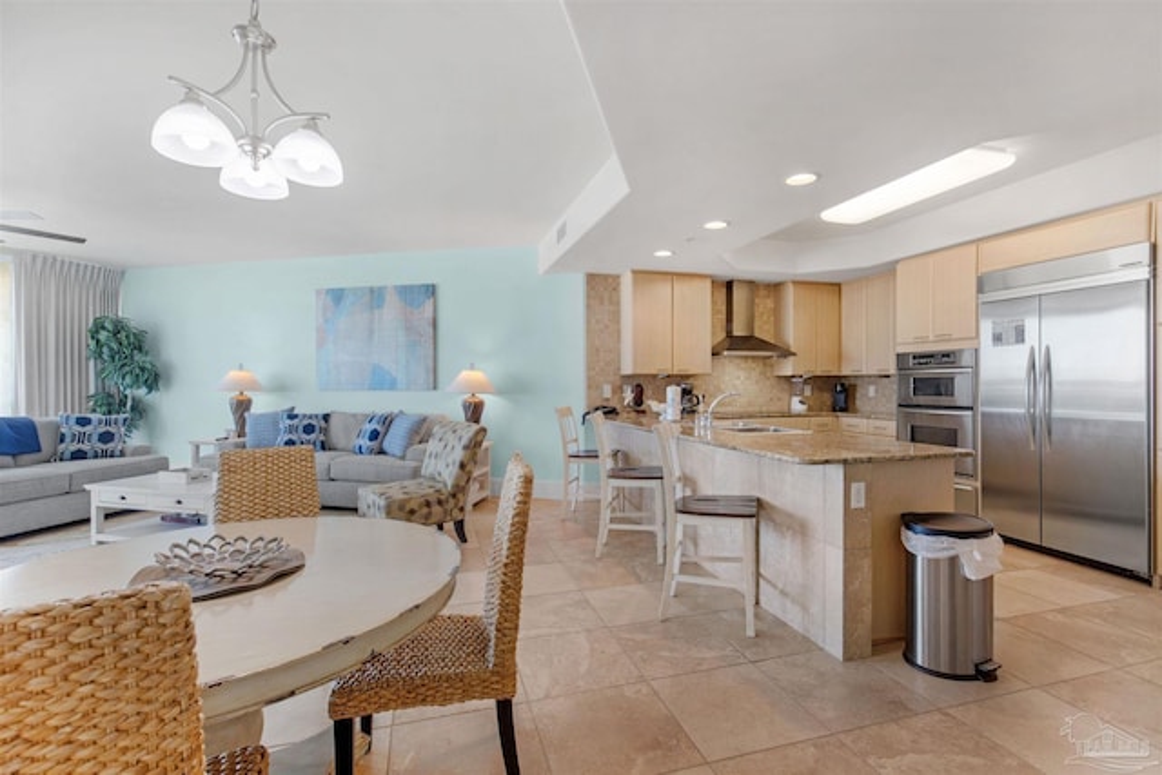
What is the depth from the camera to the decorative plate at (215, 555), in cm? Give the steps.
Opposite edges: (158, 553), (290, 559)
True size across the line of sight ≈ 34.8 cm
Size in the image = √((290 − 158)² + (559 − 553)²) = 132 px
Focal length ≈ 540 px
Distance from the camera = focal length × true size ÷ size in the image = 540 × 34.8 ÷ 132 = 142.4 cm
